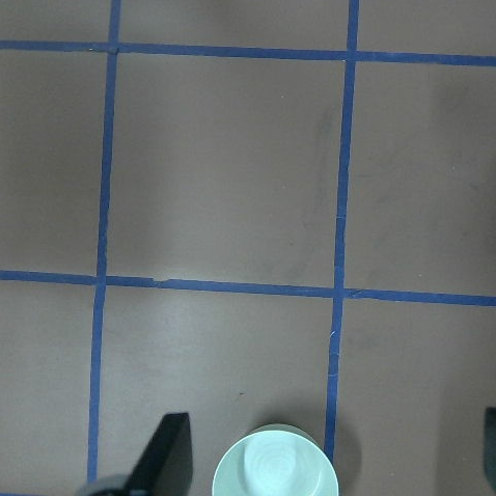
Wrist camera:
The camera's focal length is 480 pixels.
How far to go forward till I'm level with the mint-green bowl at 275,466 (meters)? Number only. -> 0.302
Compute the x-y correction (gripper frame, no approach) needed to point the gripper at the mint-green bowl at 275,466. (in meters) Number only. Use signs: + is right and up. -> -0.038, -0.193
